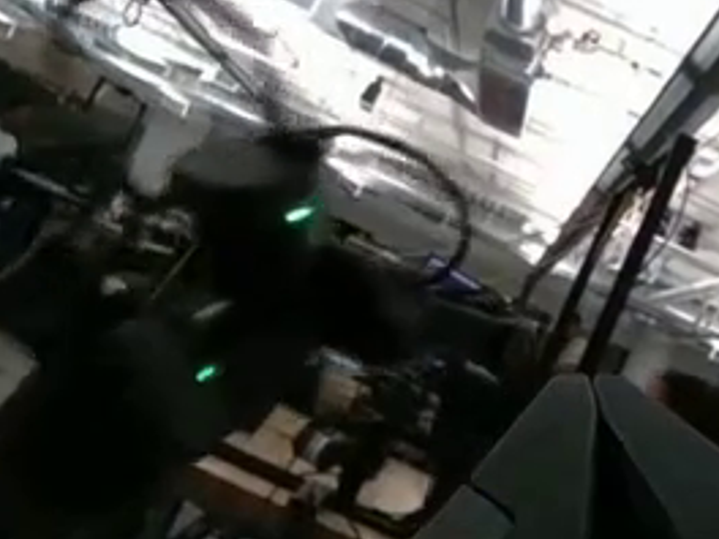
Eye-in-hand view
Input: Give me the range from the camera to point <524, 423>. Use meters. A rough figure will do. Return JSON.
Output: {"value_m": 0.09}
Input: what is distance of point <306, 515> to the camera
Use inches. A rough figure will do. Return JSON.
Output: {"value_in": 73}
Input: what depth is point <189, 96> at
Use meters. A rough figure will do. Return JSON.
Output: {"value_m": 5.25}
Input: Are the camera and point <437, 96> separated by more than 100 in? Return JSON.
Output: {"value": true}
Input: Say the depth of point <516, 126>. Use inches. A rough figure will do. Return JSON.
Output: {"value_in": 205}
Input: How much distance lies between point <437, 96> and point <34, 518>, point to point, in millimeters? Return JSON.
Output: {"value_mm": 5146}
